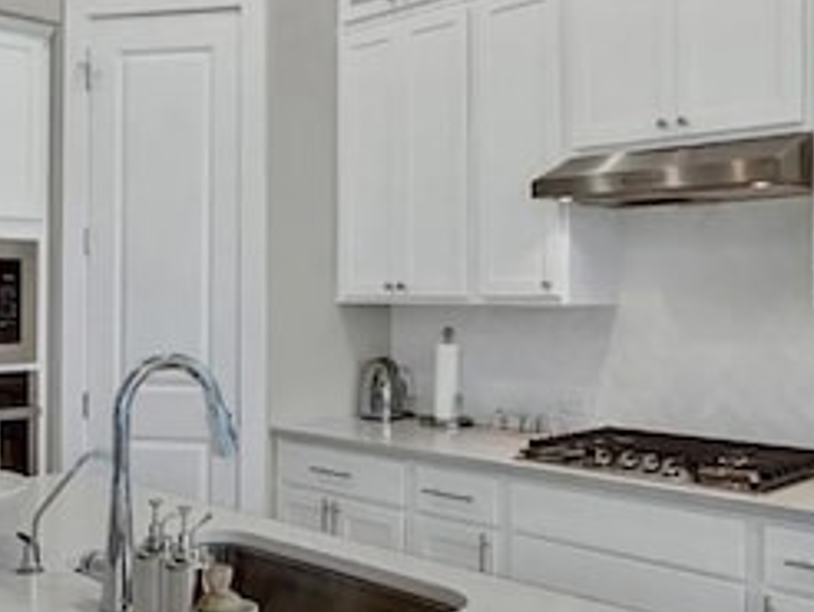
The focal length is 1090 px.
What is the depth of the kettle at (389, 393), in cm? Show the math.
Endpoints: (386, 355), (386, 423)
True span ≈ 25.7 cm
Apparent span = 423 − 355 = 68 px
Depth = focal length × true span ÷ apparent span = 1090 × 25.7 ÷ 68 = 412.0 cm
